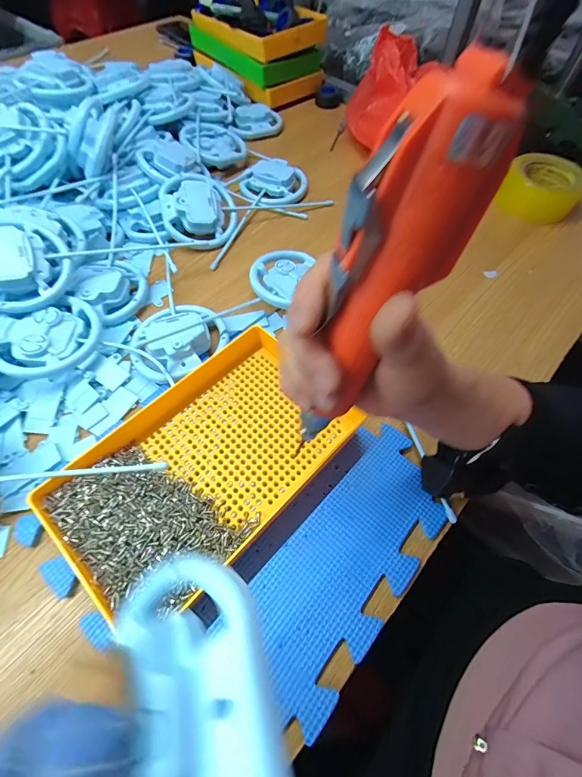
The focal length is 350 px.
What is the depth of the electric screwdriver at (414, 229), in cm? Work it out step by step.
Edge pixels: (530, 83), (336, 408)
Physical span across the line of sight ≈ 17.5 cm
Span in pixels = √((530 − 336)² + (408 − 83)²) = 378 px
Distance from the camera = focal length × physical span ÷ span in pixels = 350 × 17.5 ÷ 378 = 16.2 cm
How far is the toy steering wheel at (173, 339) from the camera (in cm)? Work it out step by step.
Edge pixels: (136, 369), (214, 312)
Physical span across the line of sight ≈ 10.4 cm
Span in pixels = √((214 − 136)² + (369 − 312)²) = 97 px
Distance from the camera = focal length × physical span ÷ span in pixels = 350 × 10.4 ÷ 97 = 37.5 cm
